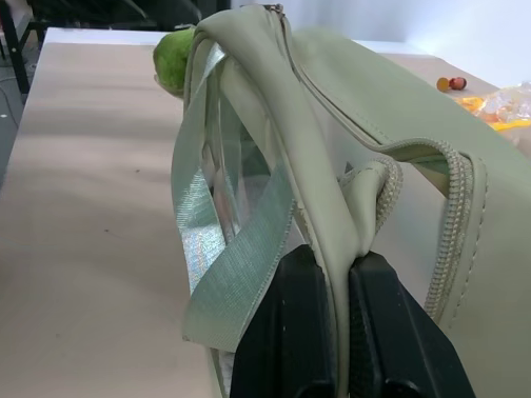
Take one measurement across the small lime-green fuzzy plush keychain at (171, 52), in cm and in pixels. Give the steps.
Physical size: about 3.5 cm
Opposite edges: (165, 88), (175, 32)
Size in the image = sqrt((175 - 165)^2 + (88 - 32)^2) = 57 px
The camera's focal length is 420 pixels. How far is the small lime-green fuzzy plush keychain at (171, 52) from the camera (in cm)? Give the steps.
Distance = focal length * physical size / size in the image = 420 * 3.5 / 57 = 25.8 cm
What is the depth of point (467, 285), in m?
0.093
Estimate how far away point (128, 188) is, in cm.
35.1
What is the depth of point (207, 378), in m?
0.216
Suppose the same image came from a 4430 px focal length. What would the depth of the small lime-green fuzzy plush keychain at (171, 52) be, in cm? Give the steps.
Distance = focal length * physical size / size in the image = 4430 * 3.5 / 57 = 272.0 cm
